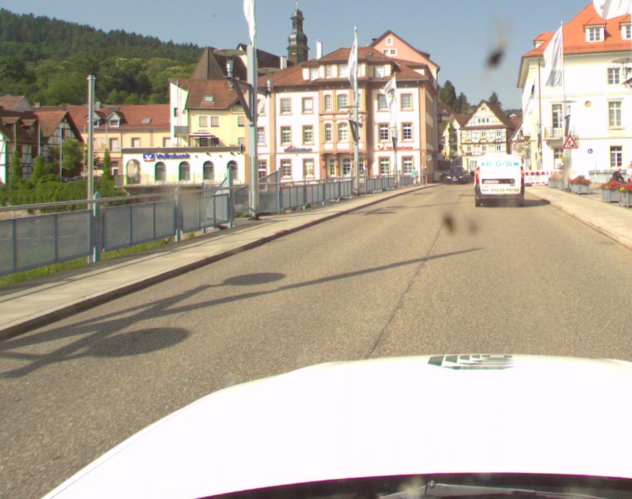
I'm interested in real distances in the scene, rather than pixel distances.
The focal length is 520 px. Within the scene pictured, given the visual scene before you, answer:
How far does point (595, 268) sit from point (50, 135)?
3189 inches

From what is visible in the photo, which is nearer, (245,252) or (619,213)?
(245,252)

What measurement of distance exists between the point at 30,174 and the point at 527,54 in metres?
62.3

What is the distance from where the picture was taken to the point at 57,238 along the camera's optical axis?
9.06 m

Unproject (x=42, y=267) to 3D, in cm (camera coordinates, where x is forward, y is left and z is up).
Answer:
(866, 358, -15)

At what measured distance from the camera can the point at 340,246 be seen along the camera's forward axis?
33.6ft

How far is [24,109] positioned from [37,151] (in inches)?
810

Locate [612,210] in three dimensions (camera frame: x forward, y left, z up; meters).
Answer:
(13.02, -8.23, 0.89)

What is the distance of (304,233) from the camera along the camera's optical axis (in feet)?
41.4

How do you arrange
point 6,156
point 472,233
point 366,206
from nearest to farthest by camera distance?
point 472,233 < point 366,206 < point 6,156

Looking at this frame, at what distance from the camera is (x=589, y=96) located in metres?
36.2

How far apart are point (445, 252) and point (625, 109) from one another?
118 ft

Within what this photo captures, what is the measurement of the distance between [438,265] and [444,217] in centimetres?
701

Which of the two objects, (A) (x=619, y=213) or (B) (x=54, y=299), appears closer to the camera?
(B) (x=54, y=299)

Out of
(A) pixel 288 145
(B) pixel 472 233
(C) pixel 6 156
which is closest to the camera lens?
(B) pixel 472 233

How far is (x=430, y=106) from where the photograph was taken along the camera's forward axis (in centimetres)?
5487

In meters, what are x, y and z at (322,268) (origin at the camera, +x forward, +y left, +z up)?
(8.22, -0.17, -0.27)

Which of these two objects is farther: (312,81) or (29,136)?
(29,136)

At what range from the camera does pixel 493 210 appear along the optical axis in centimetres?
1581

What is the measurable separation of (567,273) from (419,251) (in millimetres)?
2900

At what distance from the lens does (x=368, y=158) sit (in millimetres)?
53176

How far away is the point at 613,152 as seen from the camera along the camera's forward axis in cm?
3628

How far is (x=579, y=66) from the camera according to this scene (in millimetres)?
36223
